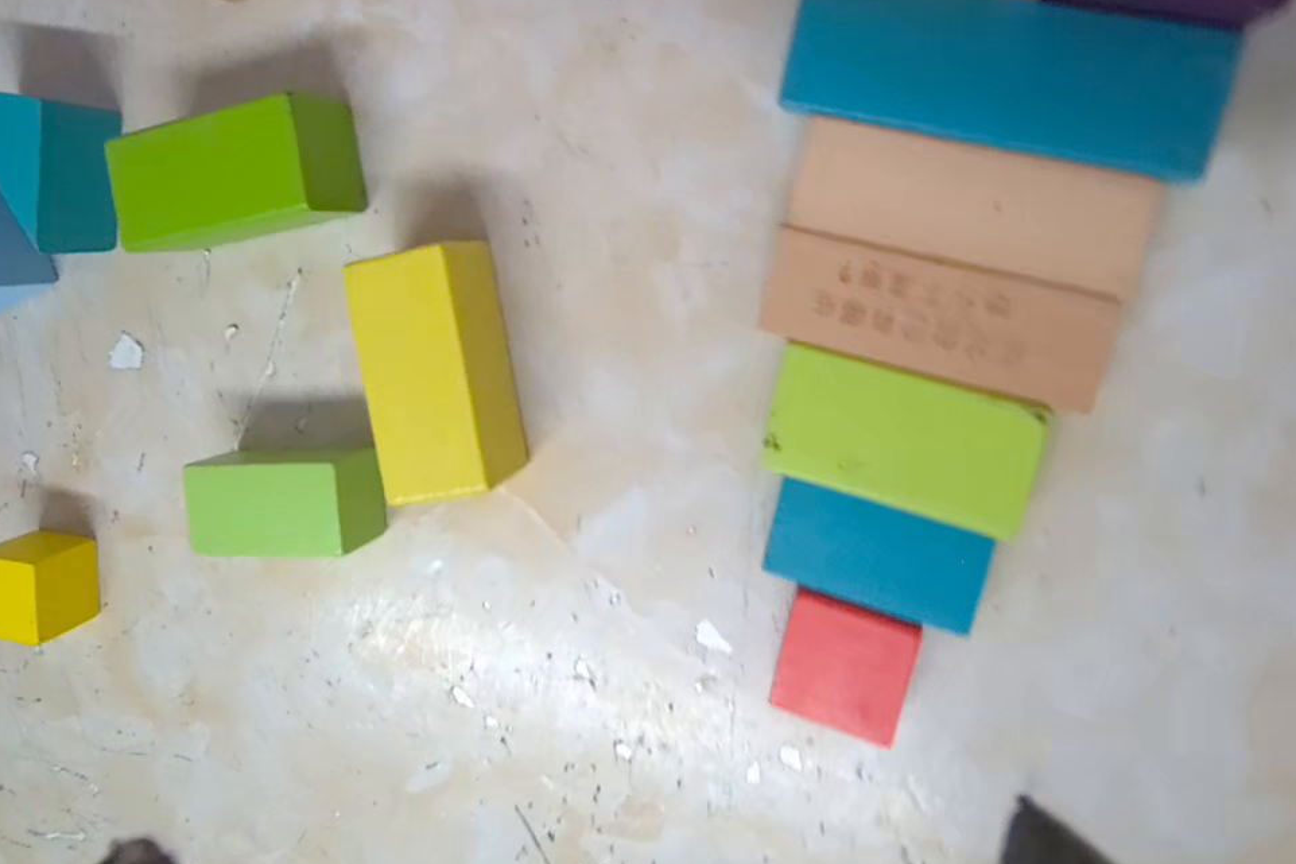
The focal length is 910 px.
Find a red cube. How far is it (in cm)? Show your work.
Pixel: (850, 650)
Edge pixels: (782, 648), (906, 688)
Size in pixels = sqrt((906 - 782)^2 + (688 - 648)^2) = 130 px
Real size: about 3.0 cm
Depth = focal length * real size / size in pixels = 910 * 3.0 / 130 = 21.0 cm
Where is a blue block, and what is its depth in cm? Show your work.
Pixel: (1039, 77)
Edge pixels: (793, 38), (1225, 110)
Size in pixels = sqrt((1225 - 793)^2 + (110 - 38)^2) = 438 px
Real size: about 8.9 cm
Depth = focal length * real size / size in pixels = 910 * 8.9 / 438 = 18.5 cm
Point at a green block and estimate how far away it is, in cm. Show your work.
Pixel: (931, 448)
Edge pixels: (774, 407), (1034, 478)
Size in pixels = sqrt((1034 - 774)^2 + (478 - 407)^2) = 270 px
Real size: about 5.9 cm
Depth = focal length * real size / size in pixels = 910 * 5.9 / 270 = 19.9 cm
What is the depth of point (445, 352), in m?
0.23
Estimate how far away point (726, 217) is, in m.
0.23
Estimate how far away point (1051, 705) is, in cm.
22.2
